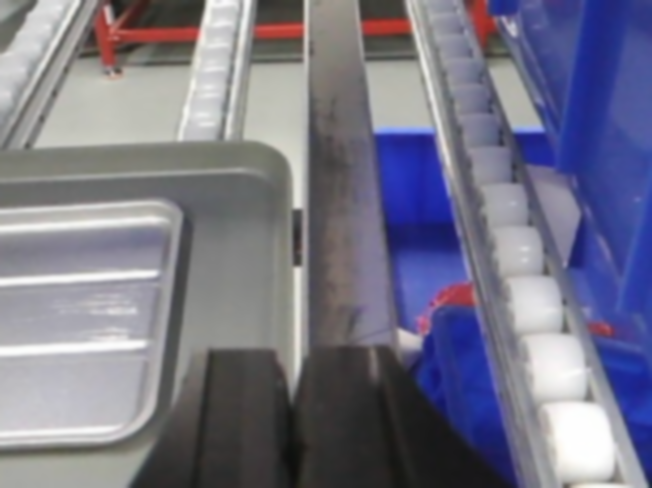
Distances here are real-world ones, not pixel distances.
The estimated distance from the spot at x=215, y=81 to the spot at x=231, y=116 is 39 mm.
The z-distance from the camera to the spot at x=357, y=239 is 369 mm.
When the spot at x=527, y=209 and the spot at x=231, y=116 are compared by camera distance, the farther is the spot at x=231, y=116.
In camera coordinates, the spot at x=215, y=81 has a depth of 559 mm.
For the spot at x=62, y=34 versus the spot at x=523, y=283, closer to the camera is the spot at x=523, y=283.
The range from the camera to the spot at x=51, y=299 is 368 mm.
